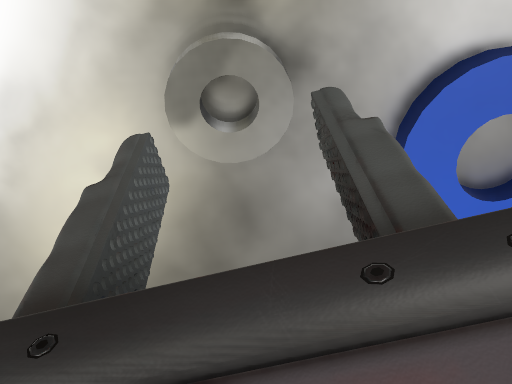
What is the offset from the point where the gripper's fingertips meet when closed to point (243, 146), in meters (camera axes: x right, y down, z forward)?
(0.001, -0.001, 0.035)

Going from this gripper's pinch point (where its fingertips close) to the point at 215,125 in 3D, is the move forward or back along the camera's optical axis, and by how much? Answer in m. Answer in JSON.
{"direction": "forward", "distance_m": 0.034}

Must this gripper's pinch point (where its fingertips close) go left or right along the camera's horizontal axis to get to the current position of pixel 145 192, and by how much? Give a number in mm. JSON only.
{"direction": "left", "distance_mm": 28}

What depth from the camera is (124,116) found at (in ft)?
0.735

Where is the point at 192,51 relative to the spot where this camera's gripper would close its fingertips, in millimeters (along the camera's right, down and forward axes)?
(-19, -38, 14)

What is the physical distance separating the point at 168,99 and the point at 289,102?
0.052 meters

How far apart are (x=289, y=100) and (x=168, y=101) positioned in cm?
5.2

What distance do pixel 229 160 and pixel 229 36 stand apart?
55mm

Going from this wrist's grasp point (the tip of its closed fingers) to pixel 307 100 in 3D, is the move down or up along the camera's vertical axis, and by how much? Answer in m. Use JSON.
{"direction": "up", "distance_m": 0.023}

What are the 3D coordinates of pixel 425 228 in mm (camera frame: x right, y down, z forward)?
(26, 6, 75)

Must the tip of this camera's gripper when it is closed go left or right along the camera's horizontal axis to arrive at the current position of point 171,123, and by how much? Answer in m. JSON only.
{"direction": "left", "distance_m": 0.030}

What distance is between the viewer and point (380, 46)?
214mm

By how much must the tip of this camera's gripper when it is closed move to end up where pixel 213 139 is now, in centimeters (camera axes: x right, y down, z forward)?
(-1.2, -0.4, 3.3)

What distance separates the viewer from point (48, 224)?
25.0 centimetres

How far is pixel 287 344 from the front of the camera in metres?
0.061

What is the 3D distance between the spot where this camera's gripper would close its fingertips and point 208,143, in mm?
37

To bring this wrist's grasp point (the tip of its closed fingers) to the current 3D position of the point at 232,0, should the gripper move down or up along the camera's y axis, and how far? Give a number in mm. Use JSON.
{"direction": "up", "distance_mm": 60}

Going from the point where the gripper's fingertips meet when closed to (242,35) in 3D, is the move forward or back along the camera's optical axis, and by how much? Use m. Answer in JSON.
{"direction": "forward", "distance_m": 0.021}

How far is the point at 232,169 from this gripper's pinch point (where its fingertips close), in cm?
5.6

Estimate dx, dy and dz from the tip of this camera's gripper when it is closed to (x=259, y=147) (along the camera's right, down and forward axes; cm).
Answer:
(0.9, -0.1, 3.6)
